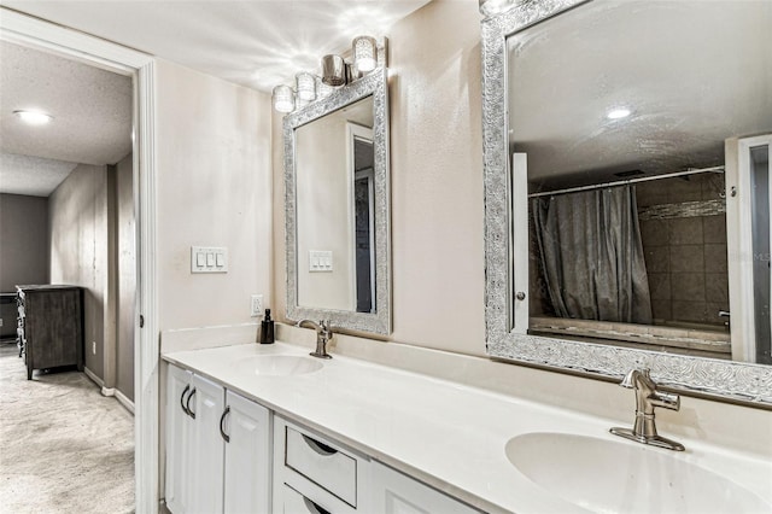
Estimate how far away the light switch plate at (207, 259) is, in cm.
201.6
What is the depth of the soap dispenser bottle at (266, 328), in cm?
211.7
